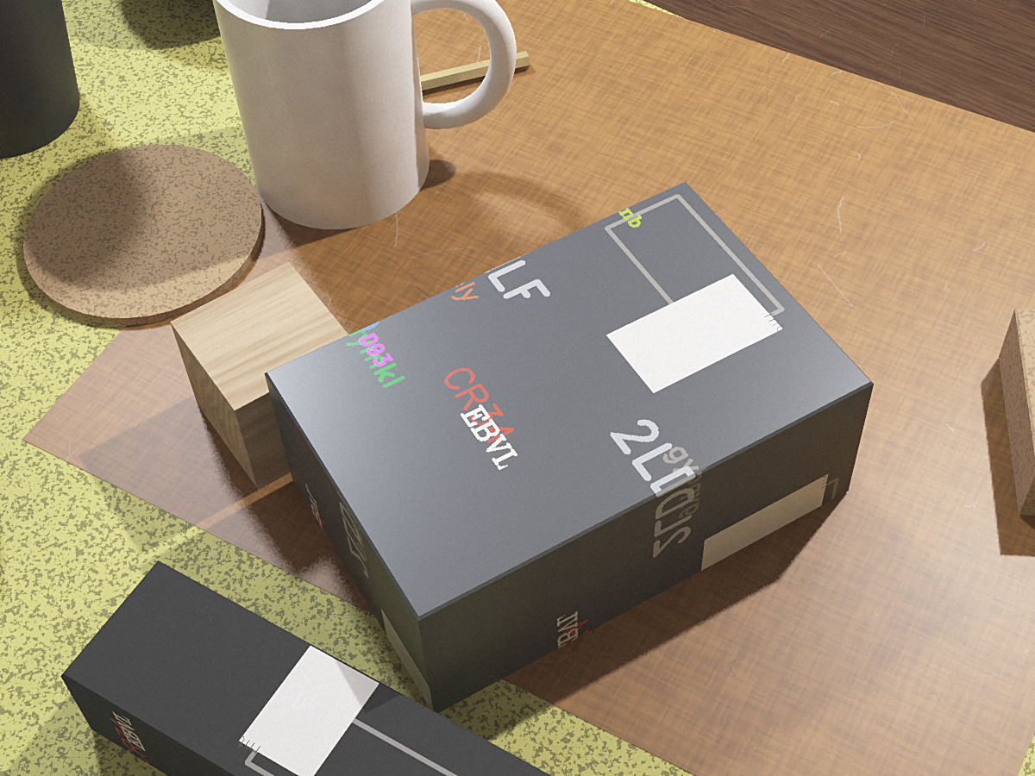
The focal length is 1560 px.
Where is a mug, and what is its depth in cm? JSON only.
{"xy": [346, 101], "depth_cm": 55.1}
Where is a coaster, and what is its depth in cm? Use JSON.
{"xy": [143, 234], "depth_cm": 59.7}
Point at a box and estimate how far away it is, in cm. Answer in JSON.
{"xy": [567, 437], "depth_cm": 46.2}
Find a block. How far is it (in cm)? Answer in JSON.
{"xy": [241, 358], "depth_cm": 50.5}
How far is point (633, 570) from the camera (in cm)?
47.5
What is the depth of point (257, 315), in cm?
51.6
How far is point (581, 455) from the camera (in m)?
0.458
